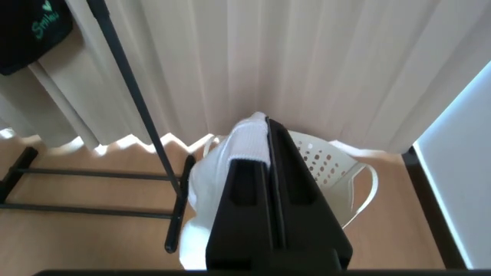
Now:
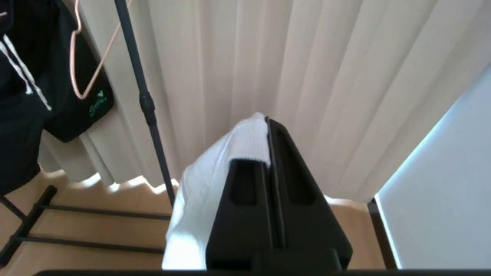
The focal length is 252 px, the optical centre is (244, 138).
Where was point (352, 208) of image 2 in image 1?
[383, 160]
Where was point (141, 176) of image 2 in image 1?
[131, 135]
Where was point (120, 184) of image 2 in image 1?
[108, 145]
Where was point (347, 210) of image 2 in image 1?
[377, 162]
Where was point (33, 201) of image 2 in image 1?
[9, 164]
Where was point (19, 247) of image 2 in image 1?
out of view
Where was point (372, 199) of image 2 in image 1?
[409, 148]
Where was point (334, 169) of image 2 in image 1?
[364, 109]
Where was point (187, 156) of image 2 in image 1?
[180, 100]
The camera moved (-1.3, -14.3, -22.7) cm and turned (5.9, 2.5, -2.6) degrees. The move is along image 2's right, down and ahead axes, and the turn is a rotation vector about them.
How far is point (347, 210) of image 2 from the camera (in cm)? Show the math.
Same point in image 1: (377, 162)
Lens distortion: small
Without the rotation = (377, 162) rotated by (-5.9, -2.5, 2.6) degrees = (363, 193)
Parallax in y = 193 − 210 = -17 px
Pixels from centre = 193 − 138 = 55 px
Depth = (focal length × move down − pixels from centre × move ahead) / parallax = (252 × (-14.3) − 55 × (-22.7)) / (-17) = (-3603.6 − (-1248.5)) / (-17) = -2355.1 / (-17) = 138.5 cm
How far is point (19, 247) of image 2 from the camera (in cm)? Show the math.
Same point in image 1: out of view, so can't triangulate
Estimated depth ≈ 113.5 cm
